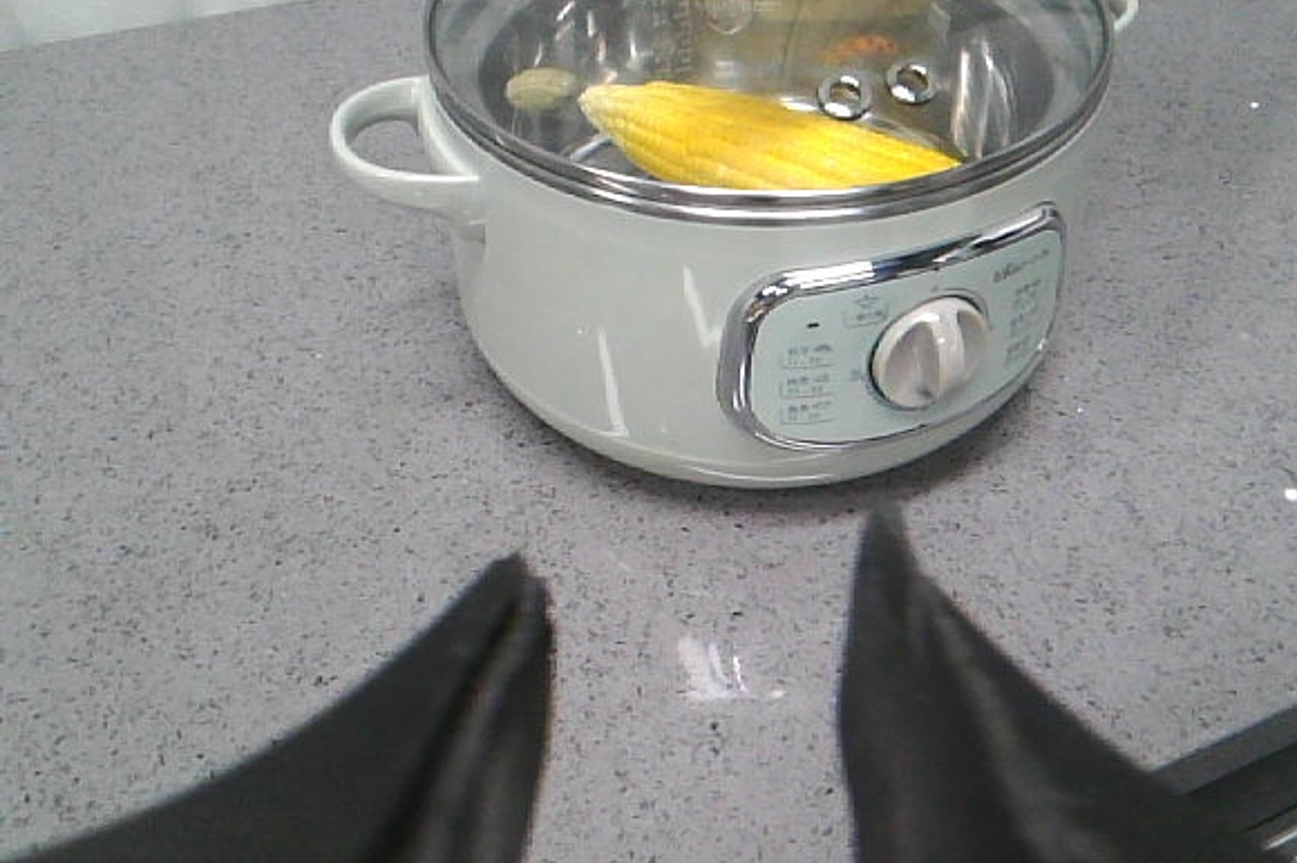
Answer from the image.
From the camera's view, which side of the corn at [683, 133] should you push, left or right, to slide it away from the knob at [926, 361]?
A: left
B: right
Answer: B
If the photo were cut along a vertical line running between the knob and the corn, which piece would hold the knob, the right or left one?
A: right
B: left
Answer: A
